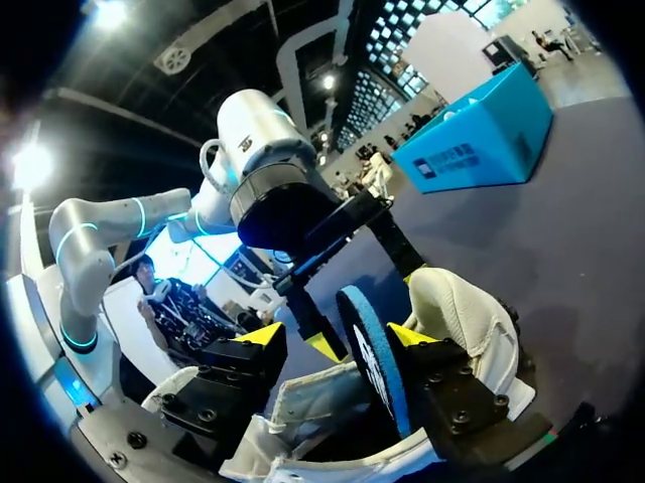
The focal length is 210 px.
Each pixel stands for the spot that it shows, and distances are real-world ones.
### Please determine how far apart the point at (321,150) and the point at (243,203) are.
The distance from the point at (321,150) to the point at (243,203) is 7.72 m.

### Which is more close to camera, the point at (243,203) or the point at (185,95)?
Measured from the camera, the closer of the point at (243,203) and the point at (185,95) is the point at (243,203).

### What's nearer the camera in this picture, the point at (473,217) or the point at (202,264)?
In this photo, of the point at (473,217) and the point at (202,264), the one closer to the camera is the point at (473,217).

### please estimate depth for the point at (199,251)
The point at (199,251) sits 1.54 m from the camera.

### Does the gap between the lens and the point at (321,150) exceed 10 m?
no

### Please report the distance between the lens and the point at (201,97).
From the viewpoint of this photo, the point at (201,97) is 3.13 m away.

